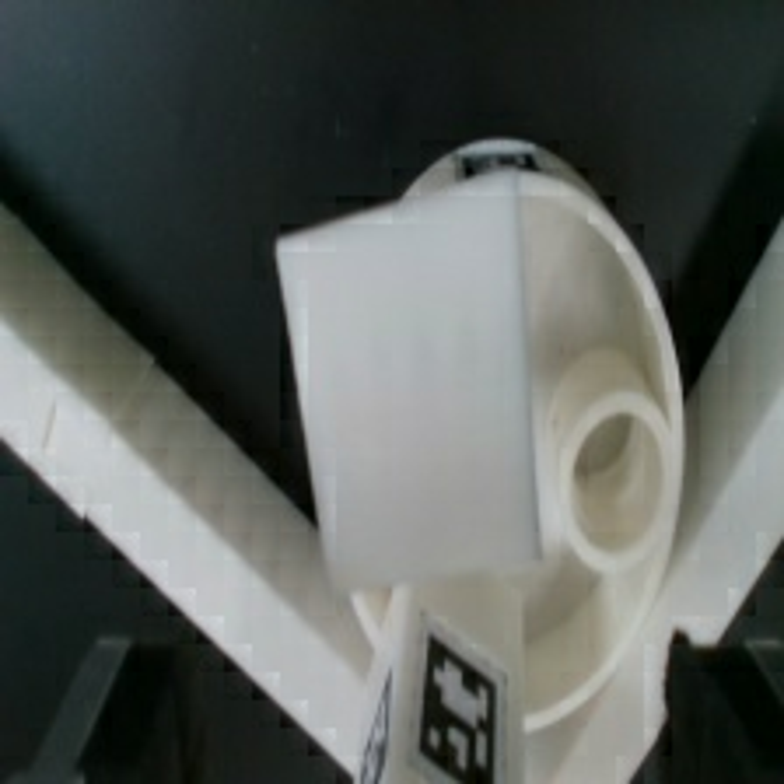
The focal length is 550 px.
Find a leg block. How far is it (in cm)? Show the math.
Location: (421, 369)
Edge pixels: (299, 395), (525, 370)
Size in pixels = √((525 − 299)² + (395 − 370)²) = 227 px
Physical size ≈ 3.4 cm
Distance = focal length × physical size ÷ size in pixels = 550 × 3.4 ÷ 227 = 8.2 cm
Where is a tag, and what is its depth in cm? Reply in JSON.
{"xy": [456, 701], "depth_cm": 13.8}
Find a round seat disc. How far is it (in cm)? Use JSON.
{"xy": [624, 334], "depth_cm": 16.2}
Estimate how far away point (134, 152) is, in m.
0.172
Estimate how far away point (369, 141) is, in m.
0.169
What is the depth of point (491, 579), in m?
0.162
